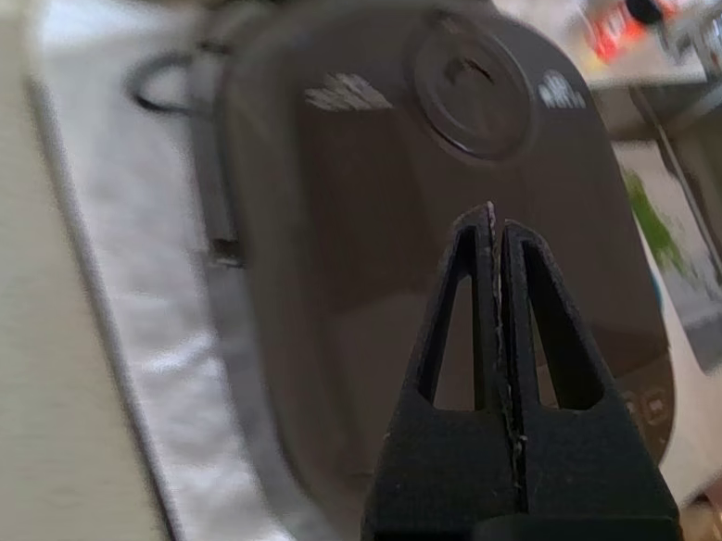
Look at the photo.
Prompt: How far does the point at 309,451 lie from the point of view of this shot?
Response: 29.0 cm

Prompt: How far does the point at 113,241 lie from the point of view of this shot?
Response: 44.8 cm

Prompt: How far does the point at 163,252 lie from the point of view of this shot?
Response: 45.9 cm

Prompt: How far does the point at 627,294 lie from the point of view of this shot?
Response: 36.4 cm

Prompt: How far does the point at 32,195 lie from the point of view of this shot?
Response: 44.3 cm

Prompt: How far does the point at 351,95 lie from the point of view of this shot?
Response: 32.7 cm

